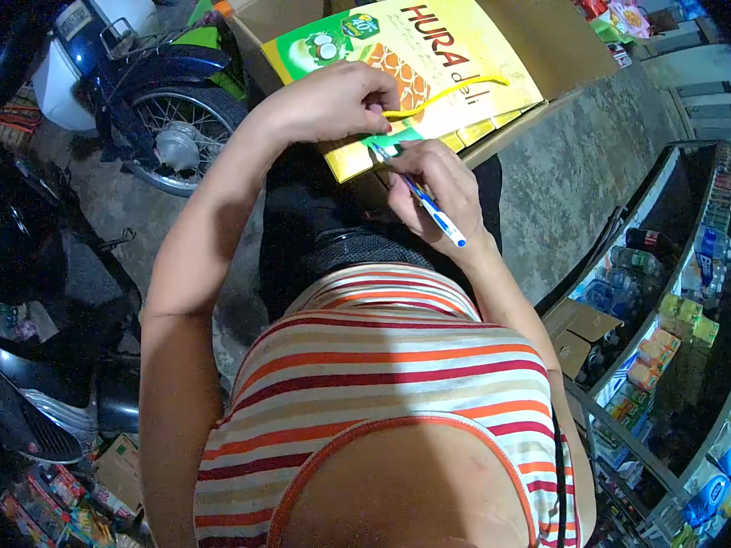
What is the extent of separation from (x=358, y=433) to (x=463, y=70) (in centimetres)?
37.1

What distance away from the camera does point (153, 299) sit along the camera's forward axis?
0.202m

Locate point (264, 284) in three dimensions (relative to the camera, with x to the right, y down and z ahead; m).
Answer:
(-0.174, 0.017, 0.464)

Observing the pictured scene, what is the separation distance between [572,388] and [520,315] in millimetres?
664

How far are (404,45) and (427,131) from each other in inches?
4.58

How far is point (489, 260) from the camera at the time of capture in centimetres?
27.3

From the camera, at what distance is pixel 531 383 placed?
171 millimetres

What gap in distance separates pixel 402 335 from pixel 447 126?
9.07 inches

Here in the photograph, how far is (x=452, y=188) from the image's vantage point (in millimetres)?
209

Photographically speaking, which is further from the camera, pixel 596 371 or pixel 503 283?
pixel 596 371

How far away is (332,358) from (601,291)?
126.9 cm

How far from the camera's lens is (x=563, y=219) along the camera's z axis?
1033mm

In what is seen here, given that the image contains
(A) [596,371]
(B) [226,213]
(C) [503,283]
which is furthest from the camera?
(A) [596,371]

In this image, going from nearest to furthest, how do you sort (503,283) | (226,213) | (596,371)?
(226,213)
(503,283)
(596,371)

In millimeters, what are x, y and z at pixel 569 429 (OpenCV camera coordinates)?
(215, 162, 204)

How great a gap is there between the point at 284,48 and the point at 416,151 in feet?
0.669

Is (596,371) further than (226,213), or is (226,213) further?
(596,371)

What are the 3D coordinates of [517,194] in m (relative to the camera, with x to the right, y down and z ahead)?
(0.612, -0.324, 0.991)

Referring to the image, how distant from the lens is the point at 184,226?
7.43 inches

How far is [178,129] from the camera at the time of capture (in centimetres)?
59.8

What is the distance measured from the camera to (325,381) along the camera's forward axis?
16.2 cm

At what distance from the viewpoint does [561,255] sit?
1.062 metres
